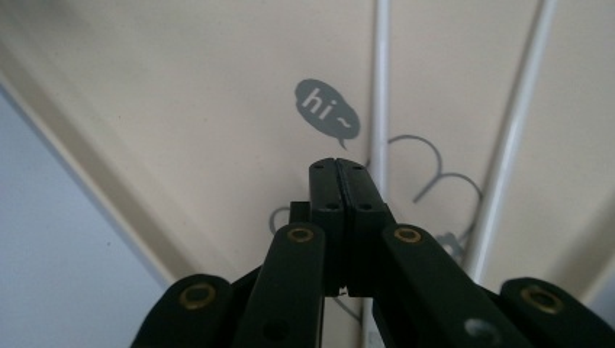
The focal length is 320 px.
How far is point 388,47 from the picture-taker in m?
0.14

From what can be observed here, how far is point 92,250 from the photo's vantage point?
117 mm

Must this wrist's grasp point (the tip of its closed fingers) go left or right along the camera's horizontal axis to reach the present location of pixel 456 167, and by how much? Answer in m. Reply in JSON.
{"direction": "right", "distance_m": 0.052}

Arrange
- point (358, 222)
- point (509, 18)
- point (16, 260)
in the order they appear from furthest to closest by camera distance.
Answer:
point (509, 18) → point (16, 260) → point (358, 222)

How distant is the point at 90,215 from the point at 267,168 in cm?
6.9

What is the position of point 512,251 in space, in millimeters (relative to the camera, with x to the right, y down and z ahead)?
(81, 31, 123)

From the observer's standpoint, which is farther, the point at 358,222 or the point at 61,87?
the point at 61,87

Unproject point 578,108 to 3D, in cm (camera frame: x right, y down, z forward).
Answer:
(11.8, -2.9, 13.6)

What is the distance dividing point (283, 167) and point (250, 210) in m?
0.02

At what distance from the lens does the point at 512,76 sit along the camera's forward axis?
0.14 m

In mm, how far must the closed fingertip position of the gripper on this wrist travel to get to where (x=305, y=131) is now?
30

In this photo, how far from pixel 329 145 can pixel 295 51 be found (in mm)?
44

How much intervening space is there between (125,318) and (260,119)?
0.292 ft

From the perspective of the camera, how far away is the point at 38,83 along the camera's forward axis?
126mm

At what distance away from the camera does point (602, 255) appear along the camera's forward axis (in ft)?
0.41

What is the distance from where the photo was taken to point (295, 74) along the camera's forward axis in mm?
132

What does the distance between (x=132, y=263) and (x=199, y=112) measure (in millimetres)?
63

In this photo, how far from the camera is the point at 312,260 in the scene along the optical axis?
6.3 cm

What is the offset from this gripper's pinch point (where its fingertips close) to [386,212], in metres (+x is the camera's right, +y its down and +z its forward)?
(0.011, 0.003, -0.032)

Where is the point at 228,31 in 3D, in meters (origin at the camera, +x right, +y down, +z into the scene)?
(-0.034, -0.061, 0.134)

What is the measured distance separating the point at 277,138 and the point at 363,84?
0.141 ft

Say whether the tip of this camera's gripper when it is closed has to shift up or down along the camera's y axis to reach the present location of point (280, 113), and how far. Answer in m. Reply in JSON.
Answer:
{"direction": "up", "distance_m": 0.031}

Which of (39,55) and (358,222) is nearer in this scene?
(358,222)

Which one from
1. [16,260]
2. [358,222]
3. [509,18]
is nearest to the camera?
[358,222]

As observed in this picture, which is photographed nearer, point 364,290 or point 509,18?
point 364,290

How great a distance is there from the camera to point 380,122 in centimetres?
13.0

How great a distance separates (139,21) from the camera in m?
0.13
